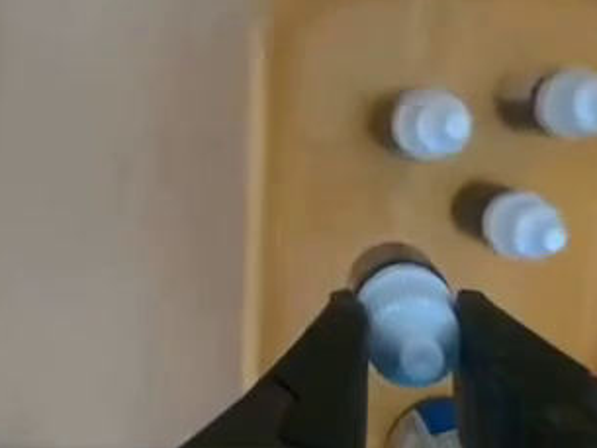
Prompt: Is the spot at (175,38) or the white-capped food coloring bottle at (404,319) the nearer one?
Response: the white-capped food coloring bottle at (404,319)

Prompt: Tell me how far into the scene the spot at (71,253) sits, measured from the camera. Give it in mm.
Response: around 190 millimetres

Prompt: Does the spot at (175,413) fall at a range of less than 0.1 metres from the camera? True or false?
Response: false

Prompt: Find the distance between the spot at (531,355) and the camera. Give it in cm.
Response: around 7.9 centimetres

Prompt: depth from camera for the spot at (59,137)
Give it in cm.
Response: around 18.3 centimetres

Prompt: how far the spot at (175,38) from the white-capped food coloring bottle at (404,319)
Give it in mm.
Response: around 122 millimetres

